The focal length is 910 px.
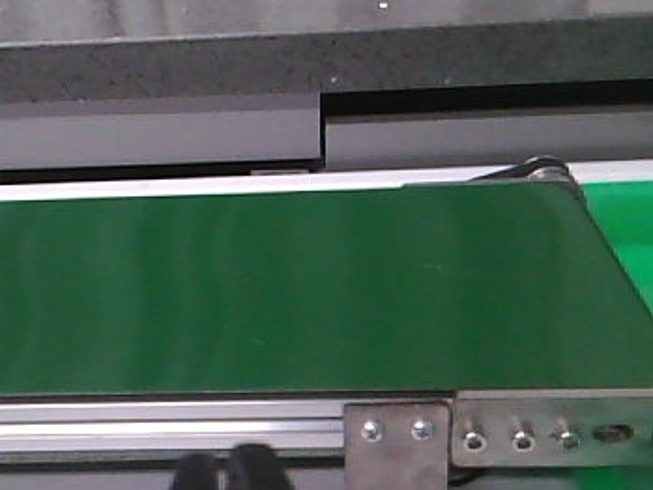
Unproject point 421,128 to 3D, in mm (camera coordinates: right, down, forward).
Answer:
(57, -70, 562)

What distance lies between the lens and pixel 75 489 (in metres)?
0.346

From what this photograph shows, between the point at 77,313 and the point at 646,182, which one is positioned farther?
the point at 646,182

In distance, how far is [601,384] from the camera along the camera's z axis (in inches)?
11.28

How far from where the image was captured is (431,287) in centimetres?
34.0

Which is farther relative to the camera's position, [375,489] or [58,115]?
[58,115]

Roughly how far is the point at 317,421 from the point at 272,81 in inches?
11.57

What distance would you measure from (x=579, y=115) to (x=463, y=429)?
323 millimetres

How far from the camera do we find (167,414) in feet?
0.950

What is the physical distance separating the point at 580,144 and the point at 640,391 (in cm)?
31.1

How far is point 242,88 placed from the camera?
21.32 inches

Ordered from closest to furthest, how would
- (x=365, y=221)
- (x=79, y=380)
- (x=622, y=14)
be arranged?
(x=79, y=380) < (x=365, y=221) < (x=622, y=14)

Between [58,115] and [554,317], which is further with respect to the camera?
[58,115]

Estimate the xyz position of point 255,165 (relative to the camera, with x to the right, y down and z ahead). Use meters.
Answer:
(-0.045, -0.050, 0.575)

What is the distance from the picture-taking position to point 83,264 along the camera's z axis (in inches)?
14.22

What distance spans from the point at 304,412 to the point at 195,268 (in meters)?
0.093

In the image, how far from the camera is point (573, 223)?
378 millimetres

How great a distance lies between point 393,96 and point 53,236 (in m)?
0.248

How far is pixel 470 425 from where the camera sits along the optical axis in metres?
0.284

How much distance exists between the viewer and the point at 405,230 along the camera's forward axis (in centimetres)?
37.7

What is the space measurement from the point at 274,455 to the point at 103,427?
19.7cm

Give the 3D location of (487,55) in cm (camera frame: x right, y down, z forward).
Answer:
(9.0, -10.7, 53.4)

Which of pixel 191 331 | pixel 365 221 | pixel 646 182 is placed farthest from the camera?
pixel 646 182
